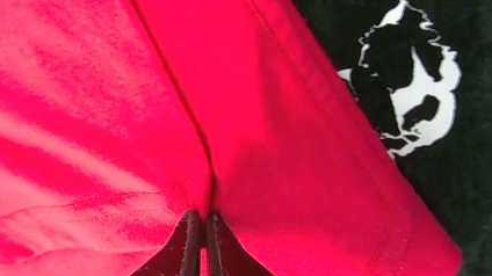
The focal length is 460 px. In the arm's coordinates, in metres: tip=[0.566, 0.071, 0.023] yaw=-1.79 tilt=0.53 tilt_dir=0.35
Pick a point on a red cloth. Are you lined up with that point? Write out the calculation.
Red cloth: at (72, 59)
Where the gripper would land: (203, 219)
Offset right in the image ~ -0.040 m
Offset up in the image ~ 0.051 m
Image right, in the arm's axes = (cos(yaw), sin(yaw)) = (cos(-1.79), sin(-1.79)) = (-0.217, -0.976)
Image up, in the arm's axes = (-sin(yaw), cos(yaw)) = (0.976, -0.217)
Move = offset right * image right + offset up * image up = -0.040 * (-0.217, -0.976) + 0.051 * (0.976, -0.217) = (0.058, 0.028) m
Target = tip + move = (0.566, 0.071) + (0.058, 0.028) = (0.624, 0.099) m
Length of the move = sqrt(0.058**2 + 0.028**2) = 0.064 m
Lined up (within 0.02 m)? 0.064 >= 0.02, so no
